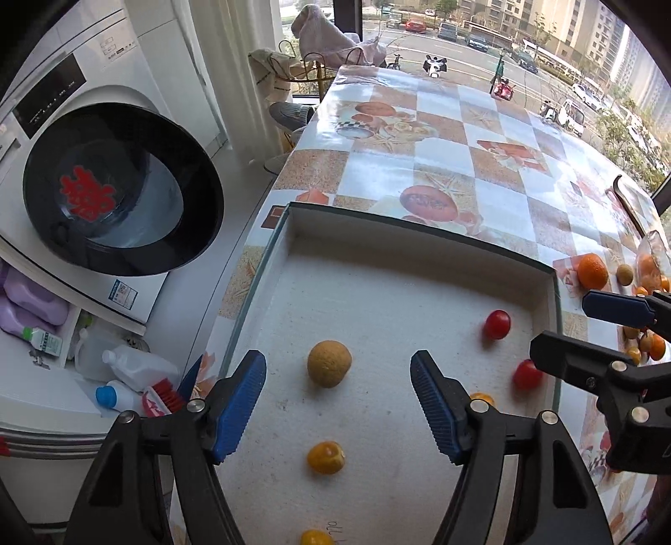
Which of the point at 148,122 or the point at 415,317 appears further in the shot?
the point at 148,122

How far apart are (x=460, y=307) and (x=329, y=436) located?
0.413ft

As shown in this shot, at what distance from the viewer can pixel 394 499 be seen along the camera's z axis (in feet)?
0.398

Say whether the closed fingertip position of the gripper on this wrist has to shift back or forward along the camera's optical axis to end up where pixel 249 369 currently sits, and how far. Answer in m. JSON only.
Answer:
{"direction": "back", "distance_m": 0.035}

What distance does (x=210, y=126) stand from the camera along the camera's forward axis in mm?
967

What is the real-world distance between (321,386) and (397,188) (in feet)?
0.590

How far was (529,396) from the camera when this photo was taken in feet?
0.464

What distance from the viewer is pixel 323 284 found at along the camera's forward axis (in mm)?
184

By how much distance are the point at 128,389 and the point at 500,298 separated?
83.1 cm

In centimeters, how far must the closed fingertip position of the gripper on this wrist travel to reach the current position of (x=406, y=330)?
5.9

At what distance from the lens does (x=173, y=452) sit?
4.9 cm

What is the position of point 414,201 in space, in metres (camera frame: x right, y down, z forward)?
(0.068, -0.076, 0.215)

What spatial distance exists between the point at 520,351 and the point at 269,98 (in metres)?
0.951

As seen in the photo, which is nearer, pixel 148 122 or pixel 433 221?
pixel 433 221

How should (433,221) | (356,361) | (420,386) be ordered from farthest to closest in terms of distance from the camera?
1. (433,221)
2. (356,361)
3. (420,386)

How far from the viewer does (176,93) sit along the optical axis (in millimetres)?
597

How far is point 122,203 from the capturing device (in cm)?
53.1

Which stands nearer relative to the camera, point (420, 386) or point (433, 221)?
point (420, 386)

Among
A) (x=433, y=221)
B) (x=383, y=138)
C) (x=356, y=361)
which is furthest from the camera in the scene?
(x=383, y=138)

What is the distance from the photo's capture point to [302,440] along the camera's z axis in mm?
141

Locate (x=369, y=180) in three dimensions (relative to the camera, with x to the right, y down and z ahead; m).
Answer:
(0.029, -0.100, 0.227)

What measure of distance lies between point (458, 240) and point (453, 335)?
65 millimetres

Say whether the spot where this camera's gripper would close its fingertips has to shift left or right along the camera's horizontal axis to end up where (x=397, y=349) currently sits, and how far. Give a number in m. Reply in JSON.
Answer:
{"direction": "right", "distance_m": 0.039}

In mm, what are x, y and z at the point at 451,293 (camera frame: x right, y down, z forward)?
(83, 5, 177)

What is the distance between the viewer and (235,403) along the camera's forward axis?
0.077 metres

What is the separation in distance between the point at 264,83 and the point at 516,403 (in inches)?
36.58

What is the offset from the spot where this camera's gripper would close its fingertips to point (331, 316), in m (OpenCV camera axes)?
(-0.004, -0.015, 0.044)
